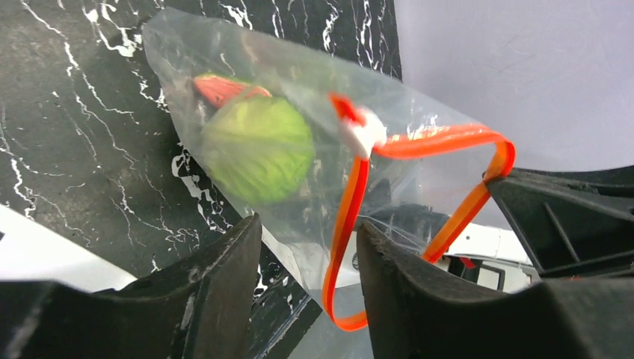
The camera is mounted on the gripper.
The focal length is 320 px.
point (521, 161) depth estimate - 67 cm
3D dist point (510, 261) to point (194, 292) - 57 cm
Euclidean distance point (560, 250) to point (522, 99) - 50 cm
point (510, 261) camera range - 51 cm
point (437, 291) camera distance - 7 cm
